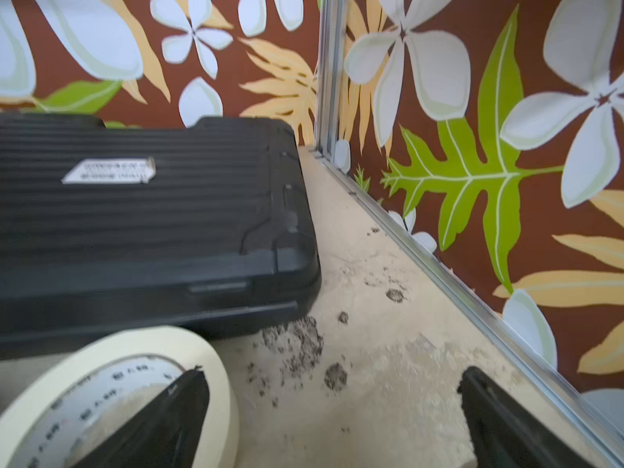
[request] Distance of the surface at (47, 100) from the lens?
[reply] Its depth is about 35.9 centimetres.
[request] Guess how far the surface at (191, 424) is from the lens.
[reply] Roughly 9.0 centimetres.
[request] Find which of the surface at (245, 20) and the surface at (373, 449) lies farther from the camera.
[reply] The surface at (245, 20), it's more distant.
[request] Which one is farther, camera-wise: the surface at (356, 445) or the surface at (147, 87)?
[reply] The surface at (147, 87), I'd say.
[request] Find the depth of the surface at (46, 410).
[reply] 14.7 centimetres.
